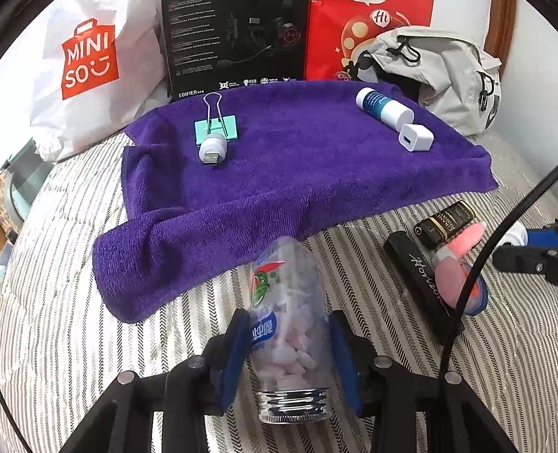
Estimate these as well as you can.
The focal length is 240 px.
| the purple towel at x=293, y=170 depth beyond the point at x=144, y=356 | 9.2 centimeters. |
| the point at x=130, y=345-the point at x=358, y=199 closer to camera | The point at x=130, y=345. |
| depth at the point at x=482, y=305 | 10.0 centimeters. |
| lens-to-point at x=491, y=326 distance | 10.6 centimeters. |
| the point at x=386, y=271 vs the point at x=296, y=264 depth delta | 3.7 centimeters. |
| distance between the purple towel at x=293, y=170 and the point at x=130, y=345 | 17.4 centimeters. |
